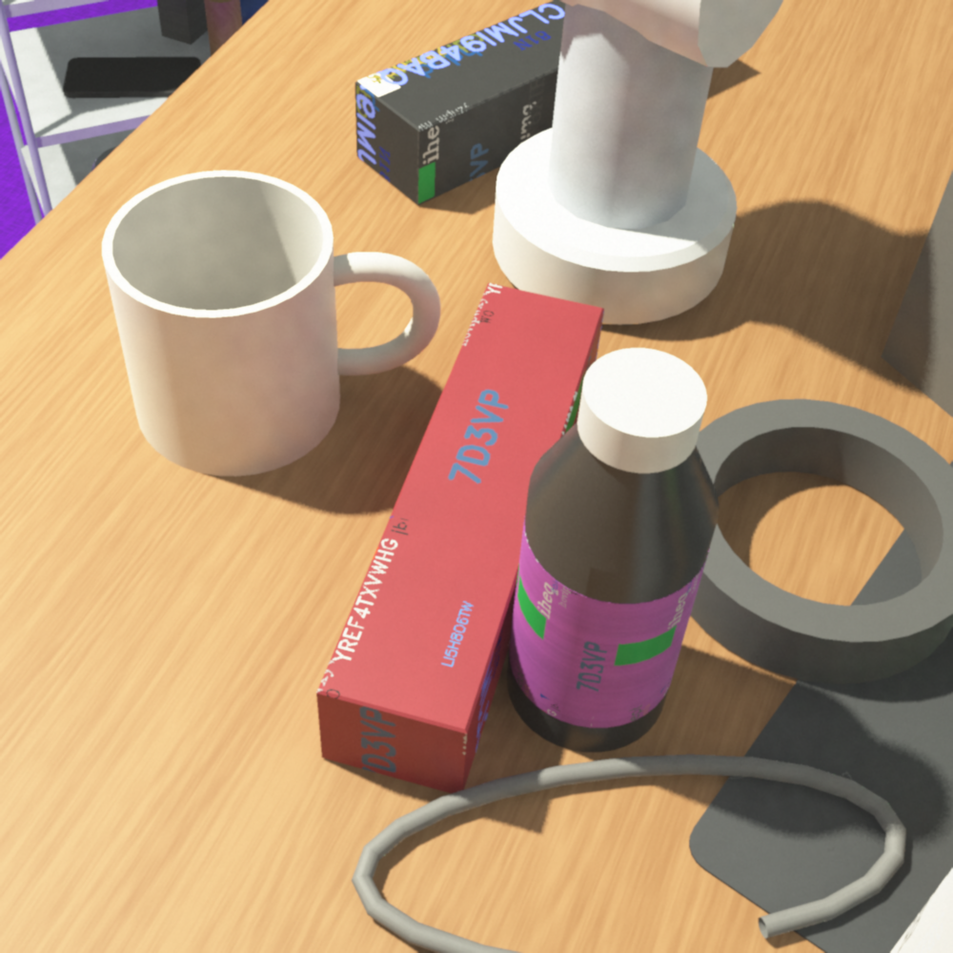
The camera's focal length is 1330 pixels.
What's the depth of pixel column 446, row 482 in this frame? Around 423 mm.
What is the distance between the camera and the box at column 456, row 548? Around 406 mm.
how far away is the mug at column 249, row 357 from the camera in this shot Around 430 mm.
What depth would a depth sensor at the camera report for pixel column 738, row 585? Around 418 mm.
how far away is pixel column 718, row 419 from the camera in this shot Around 465 mm.
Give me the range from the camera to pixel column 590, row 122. Around 485 mm.
